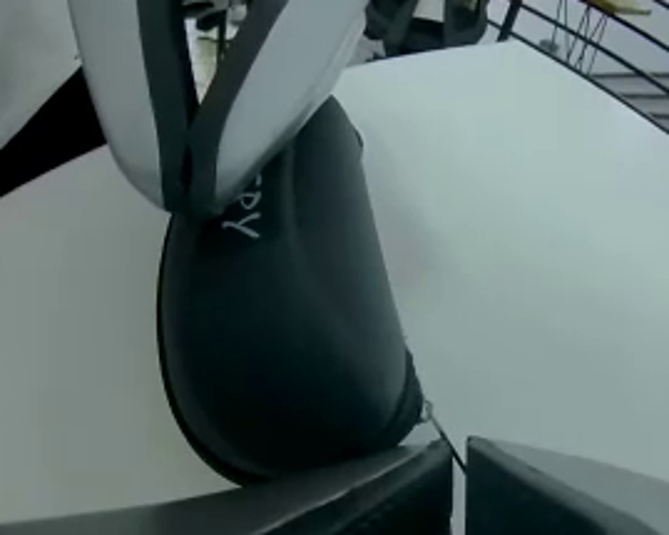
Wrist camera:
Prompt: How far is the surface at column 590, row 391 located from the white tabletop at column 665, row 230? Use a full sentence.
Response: From the surface at column 590, row 391 to the white tabletop at column 665, row 230 it is 16.0 cm.

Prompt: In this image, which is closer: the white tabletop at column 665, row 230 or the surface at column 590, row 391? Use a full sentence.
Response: Comparing the white tabletop at column 665, row 230 with the surface at column 590, row 391, the nearer to the camera is the surface at column 590, row 391.

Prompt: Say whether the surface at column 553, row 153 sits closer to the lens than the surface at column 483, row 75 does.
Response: Yes

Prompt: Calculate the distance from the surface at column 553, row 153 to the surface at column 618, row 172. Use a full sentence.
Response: In the real scene, the surface at column 553, row 153 and the surface at column 618, row 172 are separated by 6.0 cm, point to point.

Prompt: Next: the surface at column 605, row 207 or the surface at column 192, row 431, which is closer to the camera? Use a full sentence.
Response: In this photo, of the surface at column 605, row 207 and the surface at column 192, row 431, the one closer to the camera is the surface at column 192, row 431.

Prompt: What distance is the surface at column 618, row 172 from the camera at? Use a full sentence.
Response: From the look of it, the surface at column 618, row 172 is 23.2 cm from the camera.

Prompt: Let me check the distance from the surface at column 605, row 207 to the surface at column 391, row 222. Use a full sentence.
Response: The vector from the surface at column 605, row 207 to the surface at column 391, row 222 has a length of 15.4 cm.

